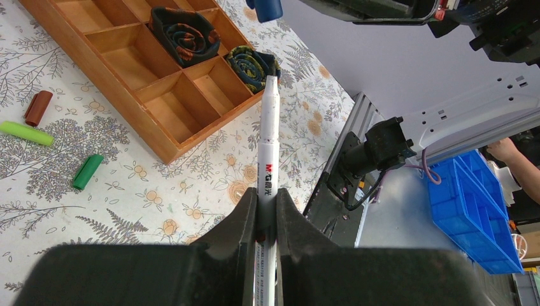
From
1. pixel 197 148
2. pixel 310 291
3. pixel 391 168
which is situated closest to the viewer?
pixel 310 291

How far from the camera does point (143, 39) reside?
382 millimetres

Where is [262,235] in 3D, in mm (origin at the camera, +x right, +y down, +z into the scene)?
(-4, 36, 123)

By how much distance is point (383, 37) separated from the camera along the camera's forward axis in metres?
0.71

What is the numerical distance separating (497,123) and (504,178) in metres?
0.76

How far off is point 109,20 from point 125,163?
0.735 ft

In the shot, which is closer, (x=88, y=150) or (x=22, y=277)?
(x=22, y=277)

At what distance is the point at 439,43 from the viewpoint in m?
0.67

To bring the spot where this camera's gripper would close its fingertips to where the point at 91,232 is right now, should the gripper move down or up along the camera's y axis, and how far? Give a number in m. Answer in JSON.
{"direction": "down", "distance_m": 0.060}

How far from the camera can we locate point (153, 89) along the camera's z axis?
358 millimetres

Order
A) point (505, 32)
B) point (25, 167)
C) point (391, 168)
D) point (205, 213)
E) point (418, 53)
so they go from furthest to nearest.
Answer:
point (418, 53) → point (391, 168) → point (205, 213) → point (25, 167) → point (505, 32)

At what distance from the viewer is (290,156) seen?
0.52 metres

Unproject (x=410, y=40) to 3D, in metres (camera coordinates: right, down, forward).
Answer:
(0.354, -0.291, 0.691)

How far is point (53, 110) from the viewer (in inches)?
12.04

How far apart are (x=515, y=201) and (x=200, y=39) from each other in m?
1.59

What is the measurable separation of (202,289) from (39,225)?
12.28 inches

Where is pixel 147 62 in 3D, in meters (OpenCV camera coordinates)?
(-0.182, -0.136, 0.400)

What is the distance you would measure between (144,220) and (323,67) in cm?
60.6

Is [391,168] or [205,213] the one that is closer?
[205,213]

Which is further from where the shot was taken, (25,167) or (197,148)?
(197,148)

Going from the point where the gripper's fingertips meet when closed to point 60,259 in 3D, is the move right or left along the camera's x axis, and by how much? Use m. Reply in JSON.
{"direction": "left", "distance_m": 0.023}

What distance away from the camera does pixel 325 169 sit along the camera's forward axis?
0.56 m

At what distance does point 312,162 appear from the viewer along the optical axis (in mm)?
548

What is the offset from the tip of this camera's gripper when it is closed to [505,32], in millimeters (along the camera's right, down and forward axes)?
(189, -117, 67)

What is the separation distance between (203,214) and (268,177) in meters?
0.26

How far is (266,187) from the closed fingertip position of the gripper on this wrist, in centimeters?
2.5

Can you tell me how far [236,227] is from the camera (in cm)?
8.8
